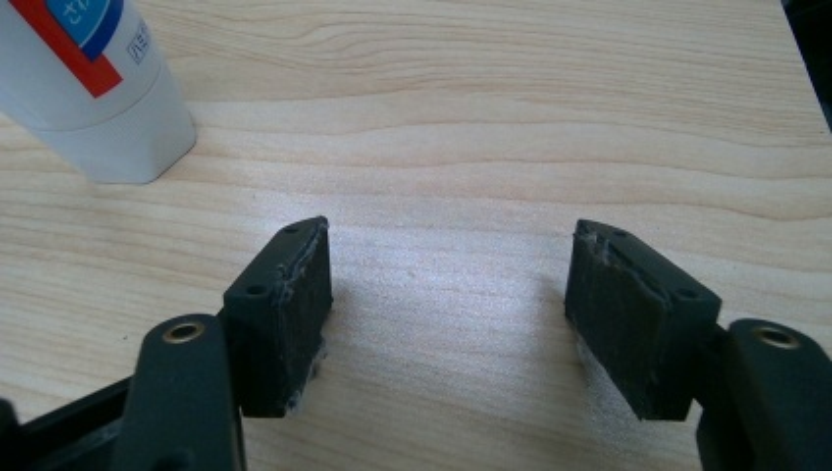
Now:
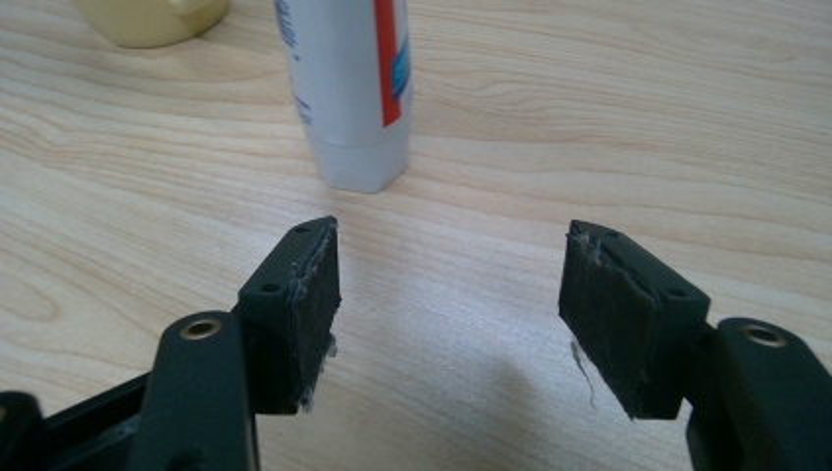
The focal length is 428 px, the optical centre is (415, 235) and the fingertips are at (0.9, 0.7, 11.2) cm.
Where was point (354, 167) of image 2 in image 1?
[92, 154]
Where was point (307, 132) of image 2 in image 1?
[8, 115]
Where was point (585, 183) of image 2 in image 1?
[416, 139]
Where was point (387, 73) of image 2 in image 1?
[46, 20]
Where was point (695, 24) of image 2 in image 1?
out of view
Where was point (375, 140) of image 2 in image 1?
[95, 116]
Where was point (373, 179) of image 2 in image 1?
[134, 166]
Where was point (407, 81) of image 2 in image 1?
[114, 30]
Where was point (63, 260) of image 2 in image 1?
out of view
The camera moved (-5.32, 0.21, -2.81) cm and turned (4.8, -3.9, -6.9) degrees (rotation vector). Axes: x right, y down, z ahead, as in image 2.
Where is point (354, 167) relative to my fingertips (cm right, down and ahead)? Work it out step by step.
Match in image 1: (92, 154)
Lens distortion: small
Without the rotation = (92, 154) rotated by (-4.8, 3.9, 6.9) degrees = (149, 159)
Parallax in x = 149 - 354 = -205 px
Pixels from centre = 149 - 415 = -266 px
Depth = (focal length * move right - pixels from centre * move ahead) / parallax = (428 * (-5.32) - (-266) * (-2.81)) / (-205) = (-2276.96 - 747.46) / (-205) = -3024.42 / (-205) = 14.8 cm
Right of the camera = (x - centre x) * depth / focal length = (354 - 415) * 14.8 / 428 = -2.1 cm
Down from the camera = (y - centre y) * depth / focal length = (167 - 235) * 14.8 / 428 = -2.4 cm
Offset = (right, down, depth) - fingertips = (-2.1, -2.4, 14.8) - (0.9, 0.7, 11.2) = (-3.0, -3.1, 3.6) cm
Would closing now pinch that exact spot? no
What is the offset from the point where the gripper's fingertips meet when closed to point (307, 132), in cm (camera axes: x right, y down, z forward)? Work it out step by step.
Match in image 1: (8, 115)
Lens distortion: small
Without the rotation = (8, 115) rotated by (-4.8, 3.9, 6.9) degrees = (82, 116)
Parallax in x = 82 - 307 = -225 px
Pixels from centre = 82 - 415 = -333 px
Depth = (focal length * move right - pixels from centre * move ahead) / parallax = (428 * (-5.32) - (-333) * (-2.81)) / (-225) = (-2276.96 - 935.73) / (-225) = -3212.69 / (-225) = 14.3 cm
Right of the camera = (x - centre x) * depth / focal length = (307 - 415) * 14.3 / 428 = -3.6 cm
Down from the camera = (y - centre y) * depth / focal length = (132 - 235) * 14.3 / 428 = -3.4 cm
Offset = (right, down, depth) - fingertips = (-3.6, -3.4, 14.3) - (0.9, 0.7, 11.2) = (-4.5, -4.1, 3.1) cm
Would closing now pinch that exact spot? no
